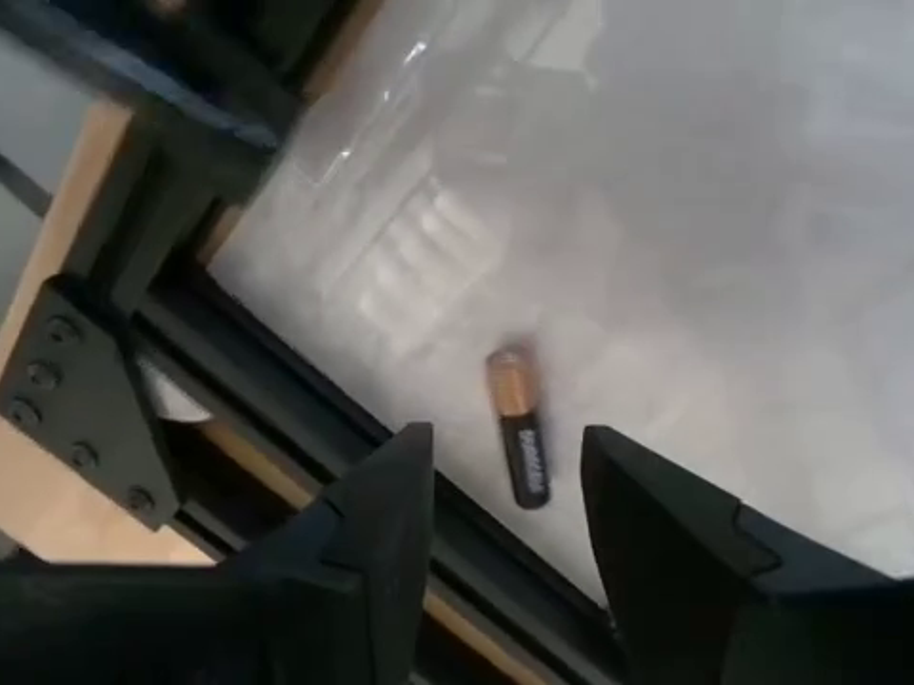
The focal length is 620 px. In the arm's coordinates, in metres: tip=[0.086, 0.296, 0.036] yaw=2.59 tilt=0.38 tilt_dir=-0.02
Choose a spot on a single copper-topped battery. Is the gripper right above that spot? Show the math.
Single copper-topped battery: at (516, 429)
Going straight down, the gripper lands at: (550, 351)
Gap right in the image ~ -0.005 m
Gap up in the image ~ -0.020 m
Image right, in the arm's axes = (cos(yaw), sin(yaw)) = (cos(2.59), sin(2.59)) = (-0.852, 0.524)
Image up, in the arm's axes = (-sin(yaw), cos(yaw)) = (-0.524, -0.852)
Move = gap right * image right + gap up * image up = -0.005 * (-0.852, 0.524) + (-0.020) * (-0.524, -0.852) = (0.015, 0.014) m
Target = tip + move = (0.086, 0.296) + (0.015, 0.014) = (0.101, 0.310) m
Length of the move = sqrt(0.015**2 + 0.014**2) = 0.021 m
Lined up (within 0.02 m)? 0.021 >= 0.02, so no
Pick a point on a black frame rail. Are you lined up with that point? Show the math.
Black frame rail: at (313, 411)
Going straight down, the gripper lands at: (550, 351)
Gap right in the image ~ -0.055 m
Gap up in the image ~ -0.020 m
Image right, in the arm's axes = (cos(yaw), sin(yaw)) = (cos(2.59), sin(2.59)) = (-0.852, 0.524)
Image up, in the arm's axes = (-sin(yaw), cos(yaw)) = (-0.524, -0.852)
Move = gap right * image right + gap up * image up = -0.055 * (-0.852, 0.524) + (-0.020) * (-0.524, -0.852) = (0.057, -0.012) m
Target = tip + move = (0.086, 0.296) + (0.057, -0.012) = (0.143, 0.284) m
Length of the move = sqrt(0.057**2 + (-0.012)**2) = 0.058 m
Lined up (within 0.02 m)? 0.058 >= 0.02, so no
